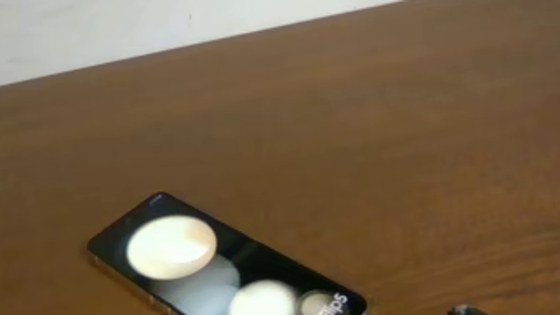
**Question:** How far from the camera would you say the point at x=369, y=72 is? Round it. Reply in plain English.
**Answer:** The camera sees the point at x=369, y=72 at a depth of 55 centimetres.

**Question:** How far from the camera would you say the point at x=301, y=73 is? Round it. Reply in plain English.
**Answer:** The camera sees the point at x=301, y=73 at a depth of 55 centimetres.

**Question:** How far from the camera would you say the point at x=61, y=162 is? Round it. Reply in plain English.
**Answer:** The camera sees the point at x=61, y=162 at a depth of 44 centimetres.

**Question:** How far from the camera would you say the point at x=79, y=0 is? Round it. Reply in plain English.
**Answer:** The camera sees the point at x=79, y=0 at a depth of 55 centimetres.

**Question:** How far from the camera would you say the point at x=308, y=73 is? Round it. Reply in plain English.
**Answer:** The camera sees the point at x=308, y=73 at a depth of 55 centimetres.

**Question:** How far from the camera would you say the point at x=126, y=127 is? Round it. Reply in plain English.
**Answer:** The camera sees the point at x=126, y=127 at a depth of 48 centimetres.

